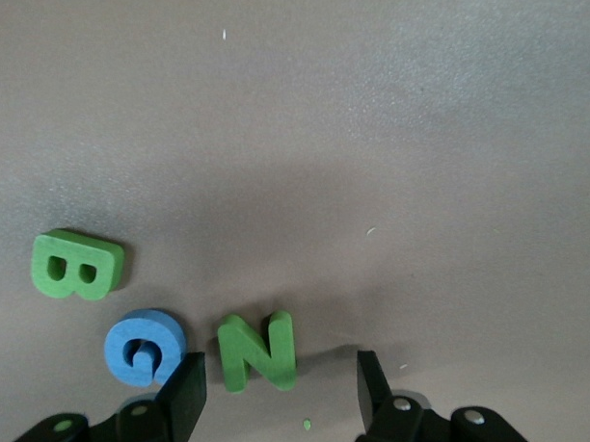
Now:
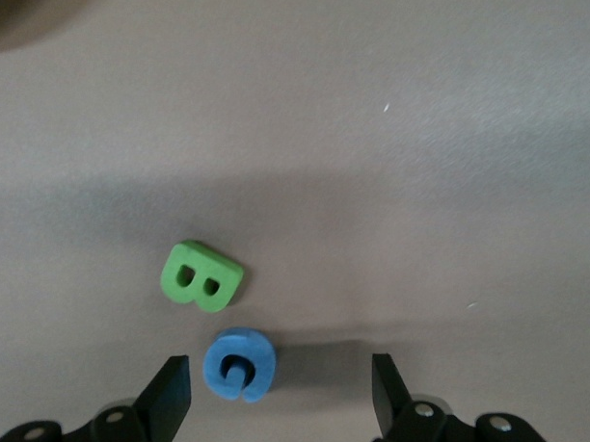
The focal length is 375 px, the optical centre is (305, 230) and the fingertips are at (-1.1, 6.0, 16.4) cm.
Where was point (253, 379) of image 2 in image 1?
[161, 360]
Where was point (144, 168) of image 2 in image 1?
out of view
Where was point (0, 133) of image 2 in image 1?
out of view
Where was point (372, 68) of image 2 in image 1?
out of view
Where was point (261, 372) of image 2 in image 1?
[167, 350]
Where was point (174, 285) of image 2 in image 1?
[47, 280]
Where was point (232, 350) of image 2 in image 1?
[131, 334]
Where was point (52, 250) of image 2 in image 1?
out of view
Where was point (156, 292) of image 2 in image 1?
[31, 291]
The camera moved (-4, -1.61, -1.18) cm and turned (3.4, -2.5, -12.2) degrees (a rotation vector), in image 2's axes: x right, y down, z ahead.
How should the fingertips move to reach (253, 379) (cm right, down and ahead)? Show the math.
Same point in image 1: (161, 360)
Lens distortion: small
With the camera's turn undone = (161, 360) rotated by (-3.4, 2.5, 12.2) degrees = (150, 351)
Shift in x = 150 - 253 = -103 px
Pixels from centre = 150 - 305 = -155 px
Depth = (focal length × move right - pixels from centre × move ahead) / shift = (375 × (-4) - (-155) × (-1.18)) / (-103) = (-1500 - 182.9) / (-103) = -1682.9 / (-103) = 16.3 cm
Right of the camera = (x - centre x) × depth / focal length = (253 - 305) × 16.3 / 375 = -2.3 cm
Down from the camera = (y - centre y) × depth / focal length = (379 - 230) × 16.3 / 375 = 6.5 cm
From the fingertips = (right, down, depth) - fingertips = (-2.3, 6.5, 16.3) - (-1.1, 6.0, 16.4) = (-1.2, 0.5, -0.1) cm
Would the fingertips close on that exact spot? yes
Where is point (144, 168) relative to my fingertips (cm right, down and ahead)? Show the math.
Same point in image 1: out of view, so can't triangulate
Depth ≈ 16.0 cm
Right of the camera = (x - centre x) × depth / focal length = (144 - 305) × 16.0 / 375 = -6.9 cm
Down from the camera = (y - centre y) × depth / focal length = (168 - 230) × 16.0 / 375 = -2.6 cm
From the fingertips = (right, down, depth) - fingertips = (-6.9, -2.6, 16.0) - (-1.1, 6.0, 16.4) = (-5.8, -8.6, -0.4) cm
Would the fingertips close on that exact spot? no
